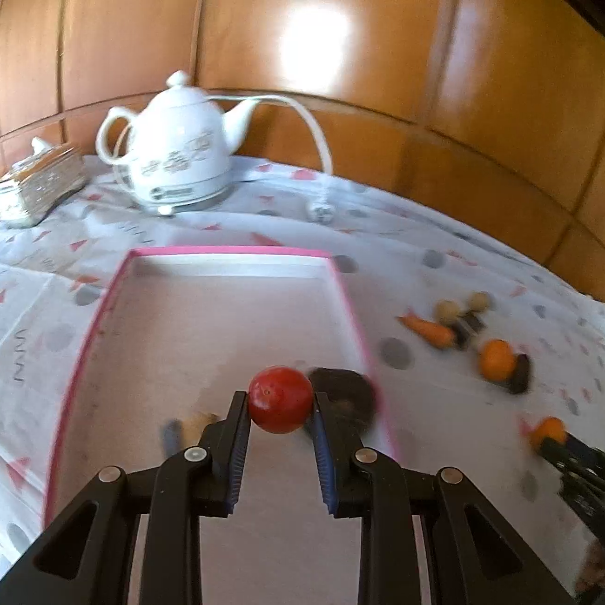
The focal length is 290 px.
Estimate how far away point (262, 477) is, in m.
0.145
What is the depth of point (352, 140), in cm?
37.7
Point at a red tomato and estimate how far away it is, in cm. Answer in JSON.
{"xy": [279, 393], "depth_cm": 10.9}
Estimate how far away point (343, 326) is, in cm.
21.8
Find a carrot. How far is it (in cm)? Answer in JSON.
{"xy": [437, 334], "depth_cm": 22.8}
